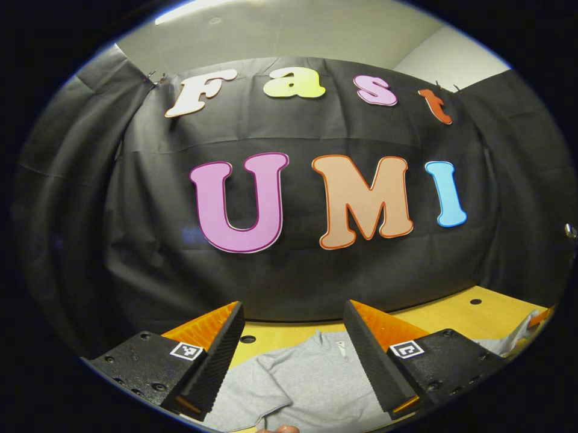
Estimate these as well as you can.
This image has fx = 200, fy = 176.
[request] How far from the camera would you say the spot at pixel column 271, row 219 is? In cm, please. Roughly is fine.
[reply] 54 cm
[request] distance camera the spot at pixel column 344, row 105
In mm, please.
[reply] 555 mm
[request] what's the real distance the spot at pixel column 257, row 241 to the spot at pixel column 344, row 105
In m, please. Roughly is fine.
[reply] 0.60 m
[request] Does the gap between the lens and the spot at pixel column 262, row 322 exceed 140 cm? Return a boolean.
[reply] false
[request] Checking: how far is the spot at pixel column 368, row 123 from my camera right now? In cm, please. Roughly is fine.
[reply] 55 cm
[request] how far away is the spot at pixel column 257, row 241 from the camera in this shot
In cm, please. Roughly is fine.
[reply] 55 cm
